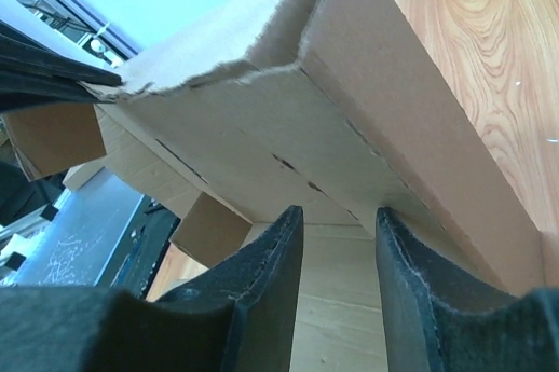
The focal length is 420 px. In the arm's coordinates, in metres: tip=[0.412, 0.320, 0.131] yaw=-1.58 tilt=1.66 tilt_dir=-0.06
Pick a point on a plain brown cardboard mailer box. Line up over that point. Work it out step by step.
Plain brown cardboard mailer box: at (303, 96)
Where the gripper would land: (453, 335)
Gap right in the image ≈ 0.028 m (measured in the arm's xy plane; from this camera angle, the point appears left of the landing spot)
Gap up in the image ≈ -0.007 m (measured in the arm's xy plane; from this camera angle, the point appears above the landing spot)
Image right, in the arm's axes = (cos(yaw), sin(yaw)) = (cos(-1.58), sin(-1.58)) = (-0.009, -1.000)
Image up, in the arm's axes = (-sin(yaw), cos(yaw)) = (1.000, -0.009)
Move = gap right × image right + gap up × image up = 0.028 × (-0.009, -1.000) + (-0.007) × (1.000, -0.009) = (-0.007, -0.028) m
Target = tip + move = (0.412, 0.320) + (-0.007, -0.028) = (0.405, 0.292) m
Length of the move = √((-0.007)² + (-0.028)²) = 0.029 m
Lined up already (within 0.02 m)? 0.029 ≥ 0.02, so no
